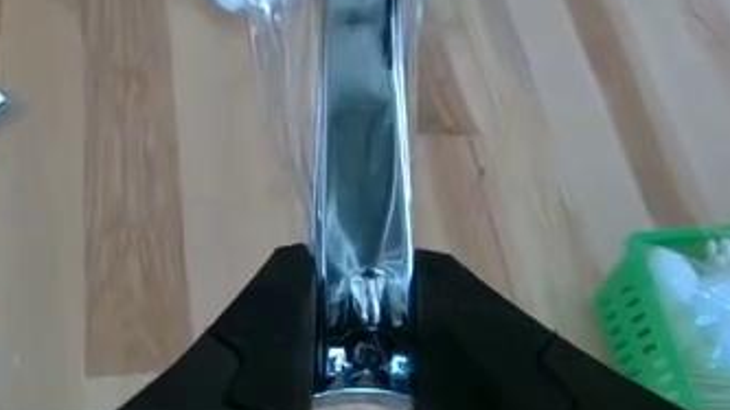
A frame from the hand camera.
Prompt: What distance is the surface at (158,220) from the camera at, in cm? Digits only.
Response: 33.9

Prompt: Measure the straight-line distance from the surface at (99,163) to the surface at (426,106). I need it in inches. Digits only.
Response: 7.3

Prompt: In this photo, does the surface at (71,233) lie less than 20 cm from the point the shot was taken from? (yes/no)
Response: no

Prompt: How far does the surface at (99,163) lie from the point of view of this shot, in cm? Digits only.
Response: 34.1

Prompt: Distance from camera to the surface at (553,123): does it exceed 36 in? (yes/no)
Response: no

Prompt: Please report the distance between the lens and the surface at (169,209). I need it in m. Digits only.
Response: 0.343

